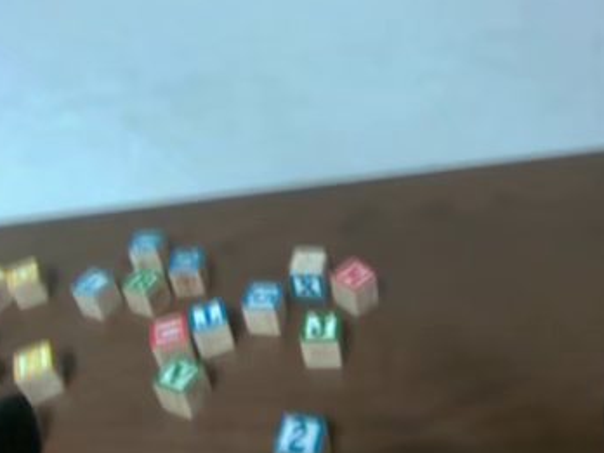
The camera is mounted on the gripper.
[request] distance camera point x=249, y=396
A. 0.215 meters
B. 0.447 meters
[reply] B
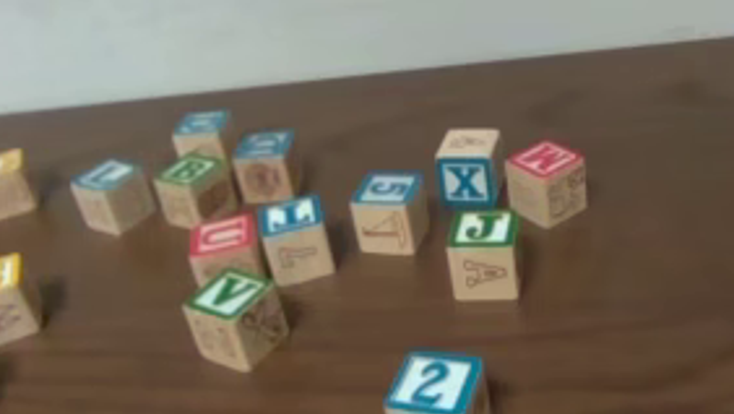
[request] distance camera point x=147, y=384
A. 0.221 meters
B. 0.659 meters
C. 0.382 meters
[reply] C
